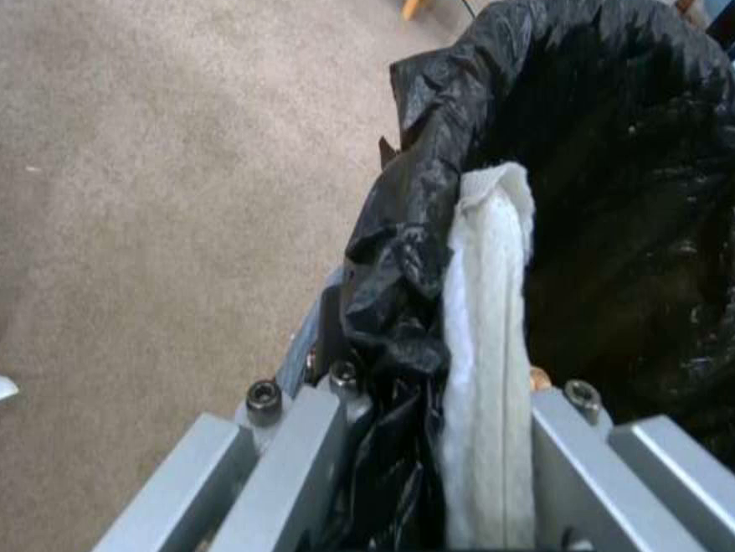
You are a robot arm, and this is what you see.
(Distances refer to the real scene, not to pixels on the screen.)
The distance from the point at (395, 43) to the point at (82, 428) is 1.025 m.
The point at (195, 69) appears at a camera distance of 0.708 m.
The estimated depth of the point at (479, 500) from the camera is 0.084 m.
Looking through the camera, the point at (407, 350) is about 0.094 m away.
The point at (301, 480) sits 0.069 m from the camera.
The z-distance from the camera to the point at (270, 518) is 0.063 m.
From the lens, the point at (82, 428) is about 0.392 m away.
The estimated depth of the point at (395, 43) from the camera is 1.145 m.
